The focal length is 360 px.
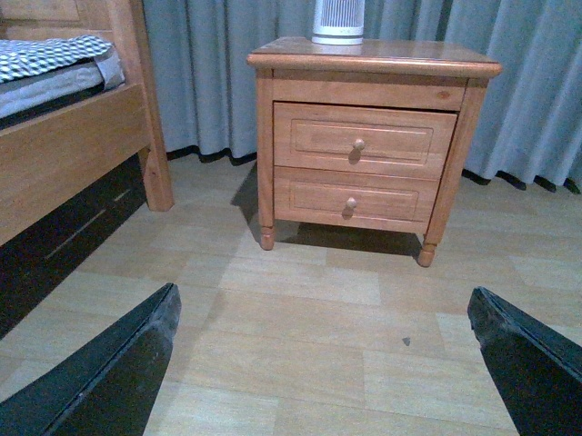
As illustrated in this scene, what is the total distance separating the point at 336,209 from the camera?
0.820m

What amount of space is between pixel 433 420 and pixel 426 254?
38.9cm

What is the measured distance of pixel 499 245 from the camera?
1003 millimetres

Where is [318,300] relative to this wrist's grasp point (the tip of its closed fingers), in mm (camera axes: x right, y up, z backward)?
(54, -151, -712)

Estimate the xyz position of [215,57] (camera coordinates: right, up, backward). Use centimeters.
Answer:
(-23.5, 52.2, -113.8)

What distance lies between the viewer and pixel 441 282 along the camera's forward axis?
869 millimetres

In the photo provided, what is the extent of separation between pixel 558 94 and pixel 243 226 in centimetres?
101.3

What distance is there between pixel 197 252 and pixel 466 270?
2.262 ft

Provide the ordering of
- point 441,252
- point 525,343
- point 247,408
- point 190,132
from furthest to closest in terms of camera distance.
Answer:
1. point 190,132
2. point 441,252
3. point 247,408
4. point 525,343

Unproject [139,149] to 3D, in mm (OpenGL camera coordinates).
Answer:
(-381, 186, -912)

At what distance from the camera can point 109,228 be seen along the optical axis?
3.367 feet

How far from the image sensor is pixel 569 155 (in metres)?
1.139

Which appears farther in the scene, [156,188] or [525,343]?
[156,188]

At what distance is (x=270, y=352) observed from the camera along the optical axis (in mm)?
686

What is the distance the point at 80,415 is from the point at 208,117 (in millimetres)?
1249

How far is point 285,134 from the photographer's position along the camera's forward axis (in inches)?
29.92

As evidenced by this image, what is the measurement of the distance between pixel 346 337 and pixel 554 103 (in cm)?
97.1

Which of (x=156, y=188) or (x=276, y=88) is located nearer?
(x=276, y=88)

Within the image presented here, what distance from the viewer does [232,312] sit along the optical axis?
2.547 feet

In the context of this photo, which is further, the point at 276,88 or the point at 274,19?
the point at 274,19

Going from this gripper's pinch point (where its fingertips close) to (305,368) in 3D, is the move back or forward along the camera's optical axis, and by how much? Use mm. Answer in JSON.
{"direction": "forward", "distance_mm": 556}

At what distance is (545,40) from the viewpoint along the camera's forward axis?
39.71 inches

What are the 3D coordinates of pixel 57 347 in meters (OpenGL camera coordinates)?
(-0.442, -0.236, -0.681)

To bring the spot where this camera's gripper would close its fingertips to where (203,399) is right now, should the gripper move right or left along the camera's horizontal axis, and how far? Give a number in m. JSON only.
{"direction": "left", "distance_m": 0.155}

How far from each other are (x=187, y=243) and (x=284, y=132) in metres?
0.432

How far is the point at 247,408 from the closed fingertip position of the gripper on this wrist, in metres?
0.570

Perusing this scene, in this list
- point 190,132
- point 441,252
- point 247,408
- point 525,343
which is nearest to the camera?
point 525,343
